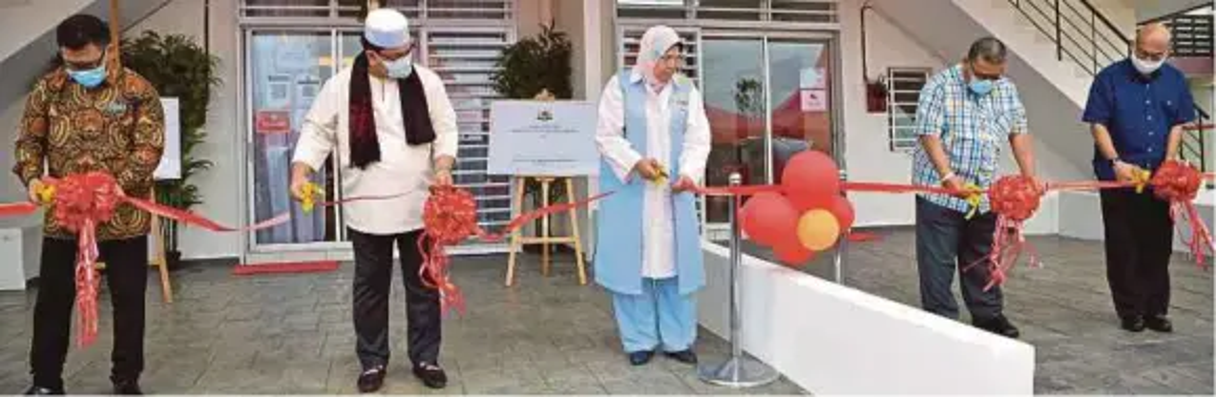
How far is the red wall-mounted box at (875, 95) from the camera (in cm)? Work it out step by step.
Opposite edges: (875, 79), (877, 113)
True size ≈ 29.7 cm
Size in the image = √((877 − 875)² + (113 − 79)²) = 34 px
Focal length ≈ 910 px
Distance from the camera = focal length × true size / size in the image = 910 × 29.7 / 34 = 794.9 cm
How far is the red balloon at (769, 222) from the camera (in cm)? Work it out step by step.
Opposite edges: (740, 215), (798, 215)
True size ≈ 18.4 cm
Size in the image = 798 − 740 = 58 px
Distance from the camera = focal length × true size / size in the image = 910 × 18.4 / 58 = 288.7 cm
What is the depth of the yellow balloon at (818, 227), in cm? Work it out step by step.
Opposite edges: (797, 229), (840, 229)
True size ≈ 13.5 cm
Size in the image = 840 − 797 = 43 px
Distance from the camera = focal length × true size / size in the image = 910 × 13.5 / 43 = 285.7 cm
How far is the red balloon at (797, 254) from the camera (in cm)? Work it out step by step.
Opposite edges: (775, 245), (807, 262)
True size ≈ 11.5 cm
Size in the image = √((807 − 775)² + (262 − 245)²) = 36 px
Distance from the camera = focal length × true size / size in the image = 910 × 11.5 / 36 = 290.7 cm
